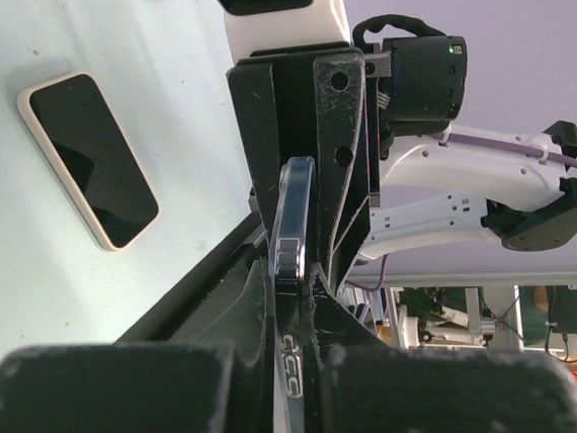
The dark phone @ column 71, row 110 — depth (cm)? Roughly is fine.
It's roughly 32 cm from the lens.
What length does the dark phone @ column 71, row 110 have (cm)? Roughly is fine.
15 cm, roughly.
